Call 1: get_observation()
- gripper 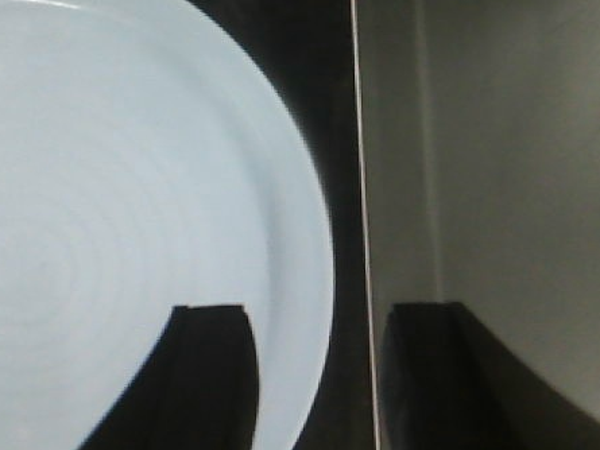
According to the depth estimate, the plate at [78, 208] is 201 millimetres from the camera.
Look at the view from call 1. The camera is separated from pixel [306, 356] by 186 millimetres.
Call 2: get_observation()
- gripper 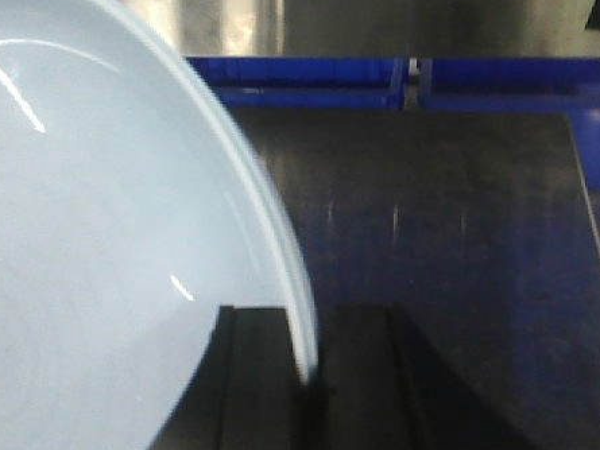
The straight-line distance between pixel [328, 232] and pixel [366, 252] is 32 millimetres.
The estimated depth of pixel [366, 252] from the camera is 407 millimetres.
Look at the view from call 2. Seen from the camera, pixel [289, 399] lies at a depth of 92 millimetres.
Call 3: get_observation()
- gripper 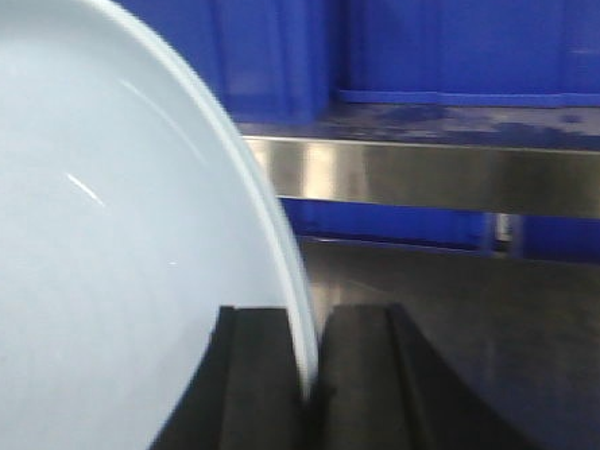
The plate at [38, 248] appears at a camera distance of 154 millimetres.
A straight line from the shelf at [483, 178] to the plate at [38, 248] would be 451 millimetres long.
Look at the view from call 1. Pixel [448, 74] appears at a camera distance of 843 millimetres.
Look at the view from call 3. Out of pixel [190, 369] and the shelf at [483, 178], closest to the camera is pixel [190, 369].
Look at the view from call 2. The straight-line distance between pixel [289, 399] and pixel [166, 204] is 66 millimetres.
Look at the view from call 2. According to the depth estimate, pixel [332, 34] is 474 millimetres from the camera.
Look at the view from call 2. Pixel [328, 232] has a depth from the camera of 426 millimetres.
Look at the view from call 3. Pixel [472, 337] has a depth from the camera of 483 millimetres.
